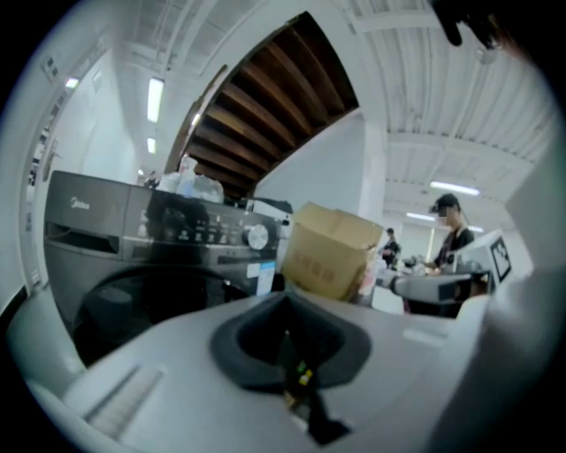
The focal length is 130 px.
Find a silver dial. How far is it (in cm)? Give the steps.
Pixel: (258, 234)
Edge pixels: (257, 224), (257, 249)
Apparent size = 249 - 224 = 25 px
Actual size ≈ 6.6 cm
Distance = focal length * actual size / apparent size = 130 * 6.6 / 25 = 34.3 cm
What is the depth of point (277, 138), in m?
1.580
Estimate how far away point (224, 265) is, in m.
0.284
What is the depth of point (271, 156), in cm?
179.7
